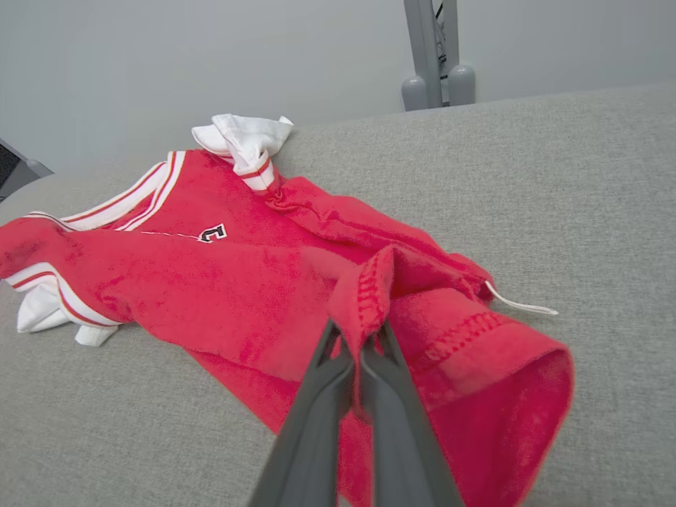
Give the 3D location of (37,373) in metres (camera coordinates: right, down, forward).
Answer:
(-0.222, 0.089, 0.255)

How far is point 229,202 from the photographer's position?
0.937ft

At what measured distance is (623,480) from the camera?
5.05 inches

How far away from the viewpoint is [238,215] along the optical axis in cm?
27.2

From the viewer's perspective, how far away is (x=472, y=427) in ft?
0.450

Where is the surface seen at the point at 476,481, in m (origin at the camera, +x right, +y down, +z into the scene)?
(0.054, 0.089, 0.133)

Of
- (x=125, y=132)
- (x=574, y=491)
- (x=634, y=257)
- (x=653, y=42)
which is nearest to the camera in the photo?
(x=574, y=491)

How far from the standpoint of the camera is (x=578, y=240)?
0.188 meters

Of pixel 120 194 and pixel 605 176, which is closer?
pixel 605 176

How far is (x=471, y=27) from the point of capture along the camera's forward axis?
1.481 ft

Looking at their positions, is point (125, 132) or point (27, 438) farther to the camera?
point (125, 132)

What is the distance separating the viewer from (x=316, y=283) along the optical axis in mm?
188

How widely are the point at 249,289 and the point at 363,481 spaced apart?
0.377 feet

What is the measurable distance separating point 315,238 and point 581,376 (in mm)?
163

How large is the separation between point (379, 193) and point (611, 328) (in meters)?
0.159

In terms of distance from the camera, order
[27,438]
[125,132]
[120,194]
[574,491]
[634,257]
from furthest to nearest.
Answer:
[125,132], [120,194], [27,438], [634,257], [574,491]

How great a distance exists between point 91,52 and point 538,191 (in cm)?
70.2

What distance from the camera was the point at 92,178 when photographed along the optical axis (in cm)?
42.4

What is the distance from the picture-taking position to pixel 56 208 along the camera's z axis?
0.407 m

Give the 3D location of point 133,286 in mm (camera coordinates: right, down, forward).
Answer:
(-135, 22, 232)

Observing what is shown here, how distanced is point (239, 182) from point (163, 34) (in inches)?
15.58

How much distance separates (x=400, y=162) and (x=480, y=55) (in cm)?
33.8

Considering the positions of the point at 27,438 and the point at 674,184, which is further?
the point at 27,438
